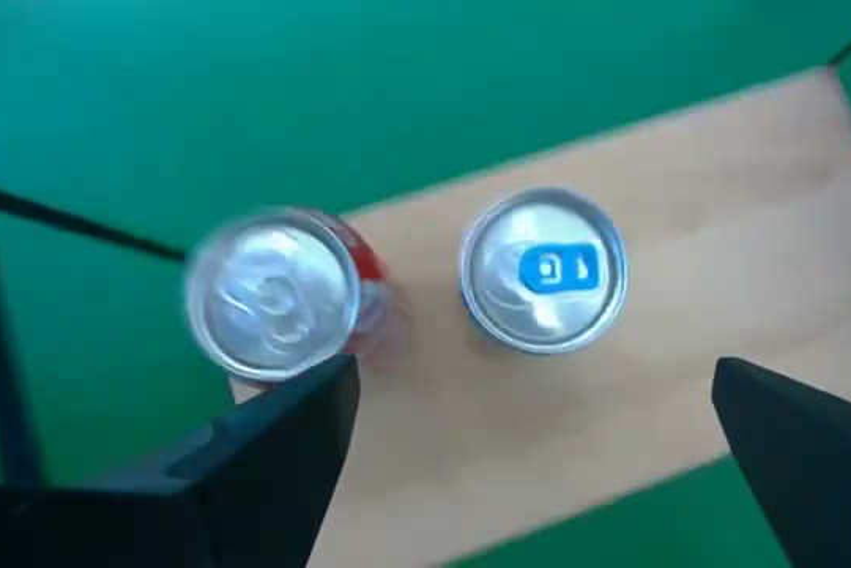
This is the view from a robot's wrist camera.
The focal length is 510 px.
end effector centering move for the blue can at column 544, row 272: 6 millimeters right and 7 millimeters up.
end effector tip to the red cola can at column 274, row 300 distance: 96 millimeters.
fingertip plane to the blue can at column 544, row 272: 52 millimeters.
